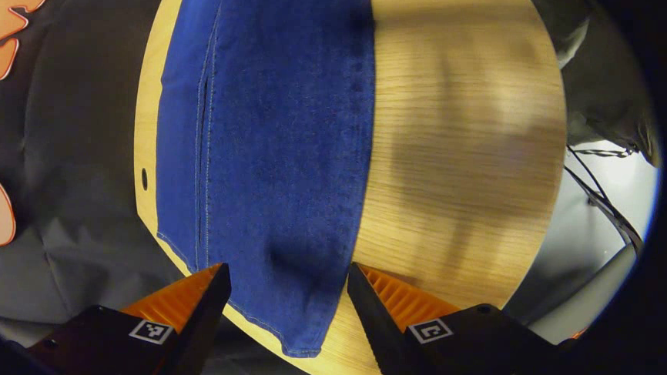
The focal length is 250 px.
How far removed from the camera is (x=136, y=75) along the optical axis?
384mm

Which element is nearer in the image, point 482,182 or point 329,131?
point 482,182

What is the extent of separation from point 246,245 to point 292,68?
162 millimetres

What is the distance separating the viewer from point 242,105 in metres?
0.175

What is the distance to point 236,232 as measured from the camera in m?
0.202

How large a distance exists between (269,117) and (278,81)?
0.098 feet

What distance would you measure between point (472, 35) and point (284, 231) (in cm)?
17.5

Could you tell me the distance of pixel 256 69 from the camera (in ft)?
0.528

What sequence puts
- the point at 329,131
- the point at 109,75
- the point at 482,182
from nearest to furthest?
1. the point at 482,182
2. the point at 329,131
3. the point at 109,75

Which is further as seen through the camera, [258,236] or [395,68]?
[258,236]

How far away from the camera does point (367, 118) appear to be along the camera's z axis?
12.5 centimetres

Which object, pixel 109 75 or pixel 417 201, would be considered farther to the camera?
pixel 109 75

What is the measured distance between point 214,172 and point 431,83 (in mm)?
196

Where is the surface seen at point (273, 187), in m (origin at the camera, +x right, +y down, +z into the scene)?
(-0.041, 0.000, 0.166)

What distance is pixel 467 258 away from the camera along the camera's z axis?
107mm

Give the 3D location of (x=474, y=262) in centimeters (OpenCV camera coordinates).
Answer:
(7.2, 4.3, 10.5)

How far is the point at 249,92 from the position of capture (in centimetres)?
16.8

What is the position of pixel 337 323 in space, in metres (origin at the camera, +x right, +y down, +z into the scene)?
(0.008, 0.114, 0.158)

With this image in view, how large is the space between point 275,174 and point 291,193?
20 mm

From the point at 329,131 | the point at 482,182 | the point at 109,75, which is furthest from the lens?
the point at 109,75

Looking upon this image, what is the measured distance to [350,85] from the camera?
0.410 feet

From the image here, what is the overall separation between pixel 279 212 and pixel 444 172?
0.360 ft

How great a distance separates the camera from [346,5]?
0.112 metres
